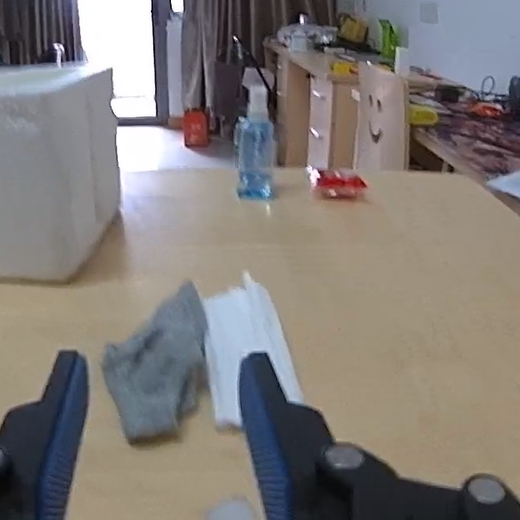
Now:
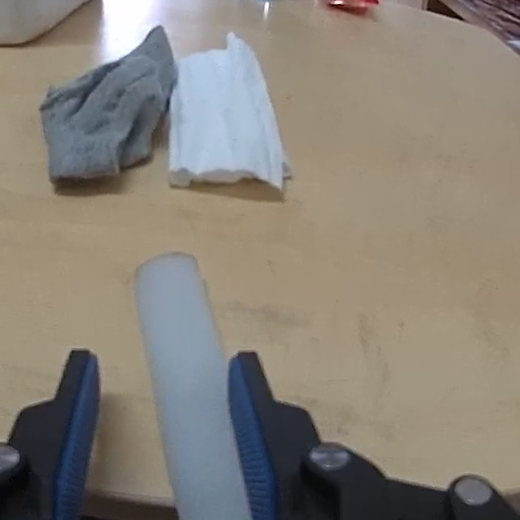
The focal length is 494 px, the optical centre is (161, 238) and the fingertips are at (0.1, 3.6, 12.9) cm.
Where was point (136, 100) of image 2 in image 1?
[183, 367]
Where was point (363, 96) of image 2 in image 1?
[362, 306]
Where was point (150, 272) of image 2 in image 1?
[218, 513]
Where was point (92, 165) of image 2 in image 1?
[159, 427]
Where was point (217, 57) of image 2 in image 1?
[238, 300]
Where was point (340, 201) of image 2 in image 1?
[349, 425]
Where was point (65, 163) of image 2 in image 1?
[137, 425]
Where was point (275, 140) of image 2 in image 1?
[294, 382]
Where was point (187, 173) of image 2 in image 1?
[229, 423]
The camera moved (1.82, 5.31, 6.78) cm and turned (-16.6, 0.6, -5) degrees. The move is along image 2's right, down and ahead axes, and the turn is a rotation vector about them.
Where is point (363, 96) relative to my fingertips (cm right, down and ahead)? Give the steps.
In image 1: (362, 306)
Lens distortion: too large to triangulate
Estimated depth ≈ 29.8 cm
Right of the camera ≈ 13.4 cm
Down from the camera ≈ -9.4 cm
Offset = (right, down, depth) - fingertips = (13.4, -9.4, 29.8) - (0.1, 3.6, 12.9) = (13.3, -13.0, 16.9) cm
Is that point where the fingertips would close? no
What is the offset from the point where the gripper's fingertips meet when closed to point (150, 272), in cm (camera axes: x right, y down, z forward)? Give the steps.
In image 1: (218, 513)
Lens distortion: too large to triangulate
Estimated depth ≈ 16.4 cm
Right of the camera = (x - centre x) * depth / focal length = (150 - 161) * 16.4 / 494 = -0.4 cm
Down from the camera = (y - centre y) * depth / focal length = (272 - 238) * 16.4 / 494 = 1.1 cm
Offset = (right, down, depth) - fingertips = (-0.4, 1.1, 16.4) - (0.1, 3.6, 12.9) = (-0.5, -2.5, 3.5) cm
Is that point where the fingertips would close? no
